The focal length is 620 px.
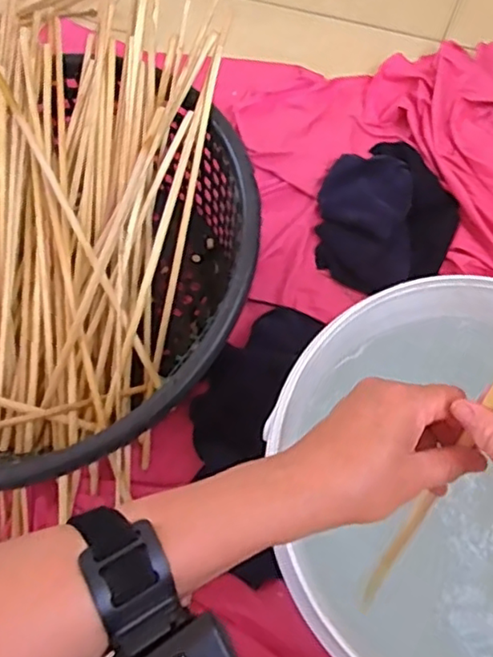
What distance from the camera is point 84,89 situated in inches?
28.84

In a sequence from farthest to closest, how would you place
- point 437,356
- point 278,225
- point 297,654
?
point 278,225 > point 297,654 > point 437,356

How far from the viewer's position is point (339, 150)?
2.973 feet

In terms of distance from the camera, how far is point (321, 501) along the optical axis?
343mm

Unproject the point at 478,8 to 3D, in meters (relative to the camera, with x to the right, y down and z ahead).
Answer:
(0.405, -0.556, 0.972)

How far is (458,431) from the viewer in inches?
15.19

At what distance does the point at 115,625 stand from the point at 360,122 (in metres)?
0.78

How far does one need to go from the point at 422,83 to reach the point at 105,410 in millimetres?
647

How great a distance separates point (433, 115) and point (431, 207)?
157 millimetres

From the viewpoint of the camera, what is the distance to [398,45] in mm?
993

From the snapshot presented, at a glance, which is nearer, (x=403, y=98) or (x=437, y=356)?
(x=437, y=356)

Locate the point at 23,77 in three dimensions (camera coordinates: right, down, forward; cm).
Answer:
(-27.3, -30.9, 73.8)

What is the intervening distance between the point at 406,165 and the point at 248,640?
609mm

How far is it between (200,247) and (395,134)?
34.5 centimetres

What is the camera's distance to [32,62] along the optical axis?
0.73 metres

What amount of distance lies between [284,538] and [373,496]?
2.10 inches

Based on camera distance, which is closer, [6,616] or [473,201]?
[6,616]

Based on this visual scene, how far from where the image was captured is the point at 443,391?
14.55 inches

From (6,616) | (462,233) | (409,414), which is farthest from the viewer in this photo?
(462,233)

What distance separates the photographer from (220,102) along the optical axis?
0.94 m

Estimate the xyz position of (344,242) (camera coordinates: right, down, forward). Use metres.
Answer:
(0.132, -0.118, 0.816)

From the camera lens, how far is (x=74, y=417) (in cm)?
72.3

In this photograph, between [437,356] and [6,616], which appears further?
[437,356]
